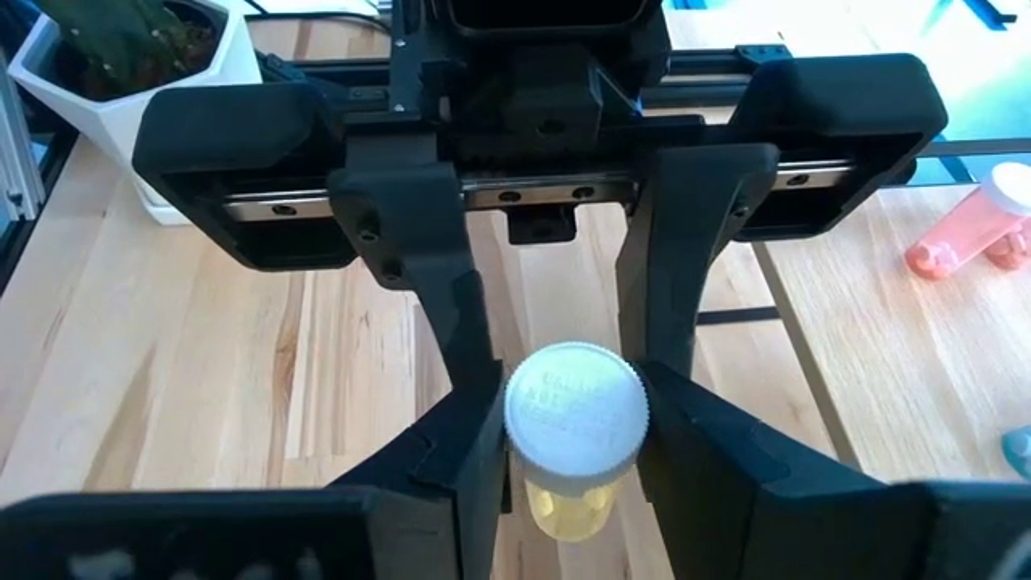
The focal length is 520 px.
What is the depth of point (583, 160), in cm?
14.2
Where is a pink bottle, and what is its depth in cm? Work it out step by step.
Position in the image: (989, 215)
Edge pixels: (957, 204), (993, 241)
Size in the image = √((993 − 957)² + (241 − 204)²) = 52 px
Physical size ≈ 2.6 cm
Depth = focal length × physical size / size in the image = 520 × 2.6 / 52 = 26.0 cm
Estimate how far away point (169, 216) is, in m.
0.428
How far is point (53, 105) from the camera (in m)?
0.343
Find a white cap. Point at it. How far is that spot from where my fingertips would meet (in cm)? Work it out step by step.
Where the fingertips would meet: at (576, 378), depth ≈ 10.9 cm
White cap: at (574, 392), depth ≈ 9.4 cm
Ahead = object depth − fingertip depth = 9.4 − 10.9 = -1.5 cm
Right of the fingertips ≈ -0.2 cm
Down from the fingertips ≈ 0.0 cm
Distance = √(ahead² + right² + down²) = √((-1.5)² + (-0.2)² + 0.0²) = 1.5 cm
